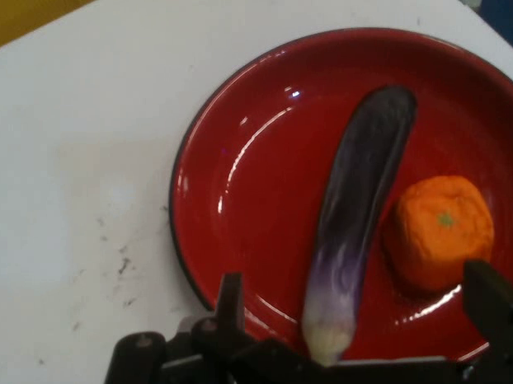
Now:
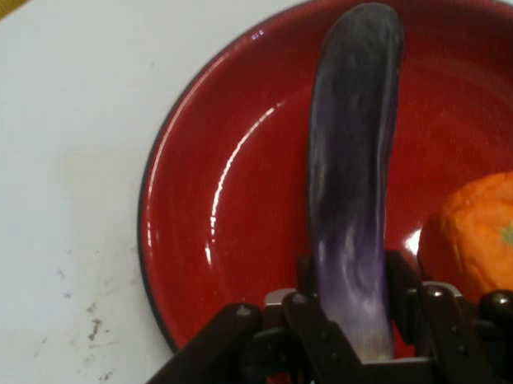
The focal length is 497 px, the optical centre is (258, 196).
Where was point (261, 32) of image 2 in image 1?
[283, 52]
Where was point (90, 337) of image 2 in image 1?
[119, 271]
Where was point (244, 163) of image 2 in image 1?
[256, 152]
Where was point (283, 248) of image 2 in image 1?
[279, 220]
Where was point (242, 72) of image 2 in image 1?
[263, 80]
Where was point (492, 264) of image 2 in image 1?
[429, 238]
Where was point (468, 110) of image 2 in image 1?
[435, 131]
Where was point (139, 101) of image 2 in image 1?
[176, 94]
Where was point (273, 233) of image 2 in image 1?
[272, 208]
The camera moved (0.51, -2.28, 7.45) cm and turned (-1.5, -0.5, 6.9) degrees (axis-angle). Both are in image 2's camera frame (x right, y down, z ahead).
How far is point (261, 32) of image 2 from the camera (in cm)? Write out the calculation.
In image 1: (283, 52)
Lens distortion: small
Without the rotation = (283, 52) rotated by (1.5, 0.5, -6.9) degrees = (269, 36)
Parallax in x = 269 - 261 = 8 px, too small to triangulate
Depth by eye: about 28.0 cm
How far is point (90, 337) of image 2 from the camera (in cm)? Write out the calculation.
In image 1: (119, 271)
Lens distortion: small
Without the rotation = (119, 271) rotated by (1.5, 0.5, -6.9) degrees = (133, 273)
Parallax in y = 273 - 337 = -64 px
Pixels from centre = 273 - 196 = 77 px
Depth = (focal length * move down - pixels from centre * move ahead) / parallax = (497 * (-2.28) - 77 * 7.45) / (-64) = (-1133.16 - 573.65) / (-64) = -1706.81 / (-64) = 26.7 cm
